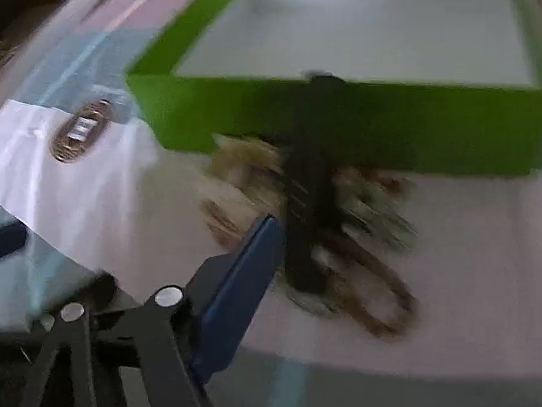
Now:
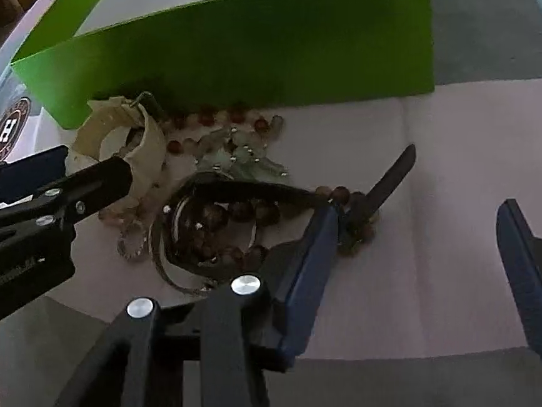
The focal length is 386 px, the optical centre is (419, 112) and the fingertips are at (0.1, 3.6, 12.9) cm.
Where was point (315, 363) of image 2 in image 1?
[434, 378]
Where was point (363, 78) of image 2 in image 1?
[483, 161]
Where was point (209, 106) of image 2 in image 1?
[337, 160]
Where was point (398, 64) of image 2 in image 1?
[514, 154]
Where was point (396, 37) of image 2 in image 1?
[519, 135]
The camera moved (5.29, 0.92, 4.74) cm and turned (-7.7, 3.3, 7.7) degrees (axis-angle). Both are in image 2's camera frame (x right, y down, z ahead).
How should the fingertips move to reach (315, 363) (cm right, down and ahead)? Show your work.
Match in image 1: (434, 378)
Lens distortion: too large to triangulate
Depth by eye ≈ 12.0 cm
Right of the camera ≈ -4.0 cm
Down from the camera ≈ 9.5 cm
Offset = (right, down, depth) − fingertips = (-4.0, 9.5, 12.0) − (0.1, 3.6, 12.9) = (-4.1, 5.9, -0.9) cm
If I closed now, would that point be between the fingertips? no
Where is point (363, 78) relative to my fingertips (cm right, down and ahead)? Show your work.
Match in image 1: (483, 161)
Lens distortion: small
Corrected for the turn = (483, 161) rotated by (7.7, -3.3, -7.7) degrees = (462, 101)
Shift in x = 462 − 363 = 99 px
Pixels from centre = 462 − 419 = 43 px
Depth = (focal length × move right − pixels from centre × move ahead) ÷ shift = (386 × 5.29 − 43 × 4.74) ÷ 99 = (2041.94 − 203.82) ÷ 99 = 1838.12 ÷ 99 = 18.6 cm
Right of the camera = (x − centre x) × depth ÷ focal length = (363 − 419) × 18.6 ÷ 386 = -2.7 cm
Down from the camera = (y − centre y) × depth ÷ focal length = (78 − 112) × 18.6 ÷ 386 = -1.6 cm
Offset = (right, down, depth) − fingertips = (-2.7, -1.6, 18.6) − (0.1, 3.6, 12.9) = (-2.8, -5.2, 5.7) cm
If I closed now, would that point be between the fingertips? no
